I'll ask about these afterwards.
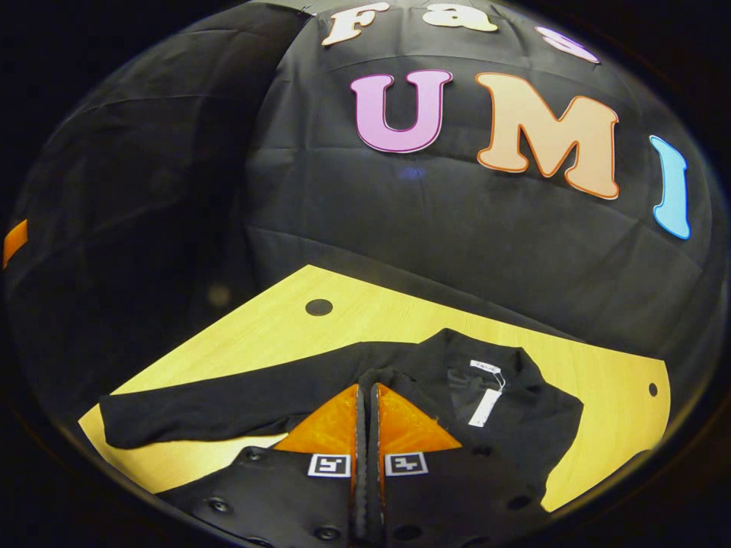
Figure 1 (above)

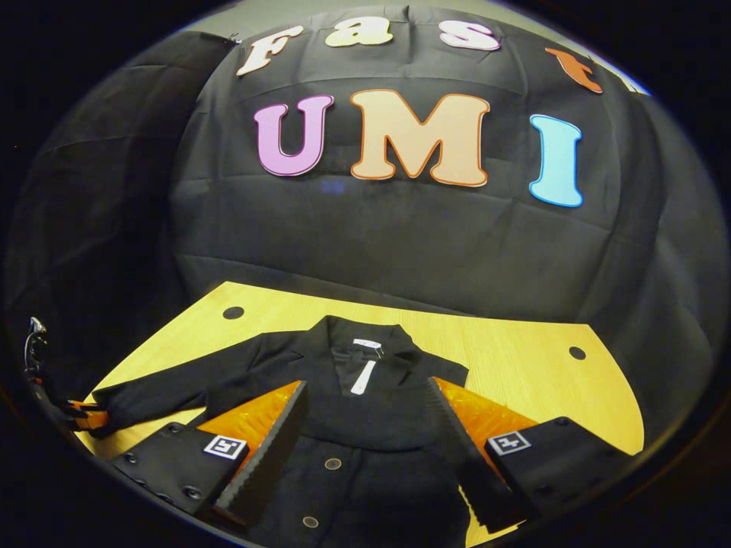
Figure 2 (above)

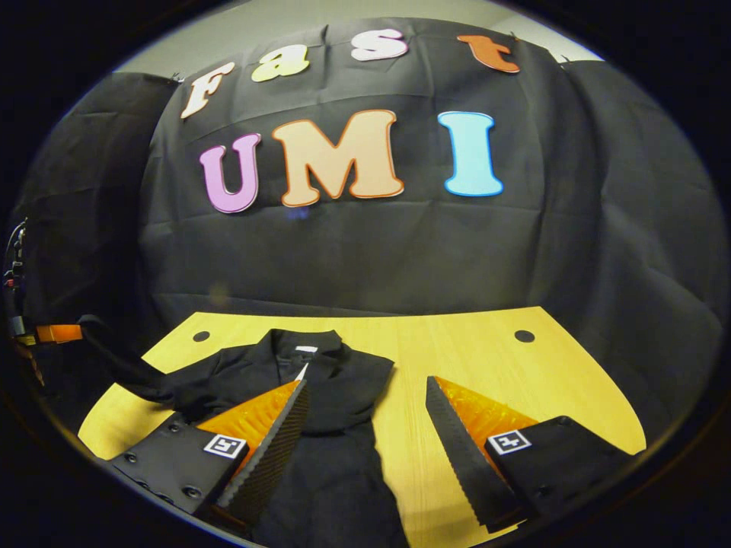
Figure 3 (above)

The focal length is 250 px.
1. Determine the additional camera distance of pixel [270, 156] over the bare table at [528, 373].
Pixel [270, 156] is farther by 12.2 inches.
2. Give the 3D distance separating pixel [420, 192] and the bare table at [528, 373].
approx 22.5 inches
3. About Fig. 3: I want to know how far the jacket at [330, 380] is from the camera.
15.8 inches.
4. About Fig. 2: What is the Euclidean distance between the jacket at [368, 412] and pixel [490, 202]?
About 23.8 inches apart.
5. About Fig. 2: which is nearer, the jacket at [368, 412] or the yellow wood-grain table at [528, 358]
The jacket is closest.
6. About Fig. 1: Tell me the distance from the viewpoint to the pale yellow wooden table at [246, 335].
It's about 15.5 inches away.
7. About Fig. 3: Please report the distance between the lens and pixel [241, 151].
The camera is 26.6 inches from pixel [241, 151].
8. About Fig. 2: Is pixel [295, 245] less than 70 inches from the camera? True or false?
true
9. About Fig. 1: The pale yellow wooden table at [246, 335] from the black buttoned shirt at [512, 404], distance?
Looks like 17.7 inches.
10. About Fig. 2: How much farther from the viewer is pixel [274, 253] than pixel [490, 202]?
Approximately 9.6 inches.
